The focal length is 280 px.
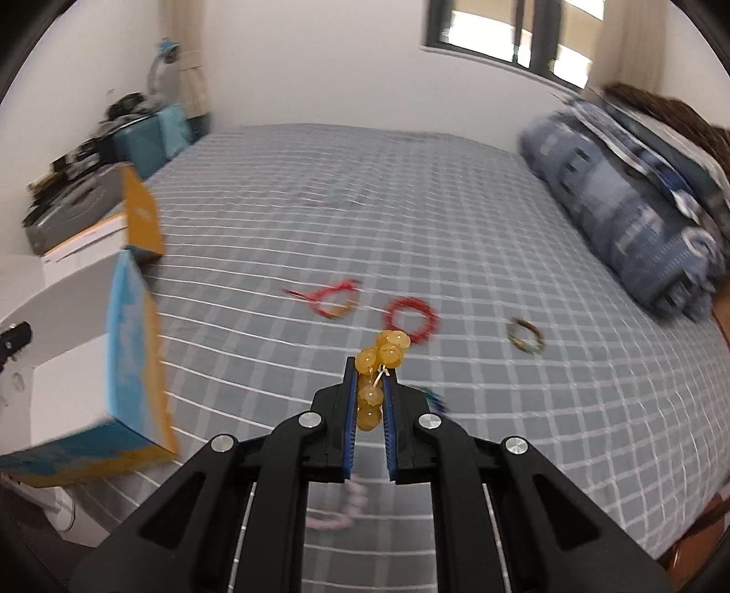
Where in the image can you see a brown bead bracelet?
[527, 339]

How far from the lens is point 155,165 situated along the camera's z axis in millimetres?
780

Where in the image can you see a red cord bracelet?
[332, 302]

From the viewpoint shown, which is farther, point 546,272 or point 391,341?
point 546,272

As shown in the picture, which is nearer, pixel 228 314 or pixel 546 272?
pixel 228 314

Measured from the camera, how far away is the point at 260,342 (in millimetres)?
319

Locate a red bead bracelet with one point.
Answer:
[410,317]

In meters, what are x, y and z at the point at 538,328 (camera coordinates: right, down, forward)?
(0.248, 0.046, 0.366)

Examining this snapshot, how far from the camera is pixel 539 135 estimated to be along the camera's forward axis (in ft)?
2.55

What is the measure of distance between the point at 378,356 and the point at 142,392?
24.7cm

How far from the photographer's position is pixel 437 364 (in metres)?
0.32

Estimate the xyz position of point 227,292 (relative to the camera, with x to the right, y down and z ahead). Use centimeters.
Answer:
(-21.2, -0.8, 37.5)

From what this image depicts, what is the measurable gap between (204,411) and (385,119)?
1.13 metres

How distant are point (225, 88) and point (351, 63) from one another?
0.58 meters

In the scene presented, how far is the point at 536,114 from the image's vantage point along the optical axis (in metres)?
0.83

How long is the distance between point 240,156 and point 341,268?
0.72m

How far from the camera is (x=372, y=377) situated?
10.7 centimetres

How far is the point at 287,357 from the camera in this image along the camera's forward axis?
30.7cm

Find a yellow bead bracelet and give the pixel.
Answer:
(381, 359)

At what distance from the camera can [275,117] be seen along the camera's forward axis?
986 mm

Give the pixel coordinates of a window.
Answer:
[512,32]

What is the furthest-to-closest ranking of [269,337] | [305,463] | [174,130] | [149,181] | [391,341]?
[174,130]
[149,181]
[269,337]
[391,341]
[305,463]
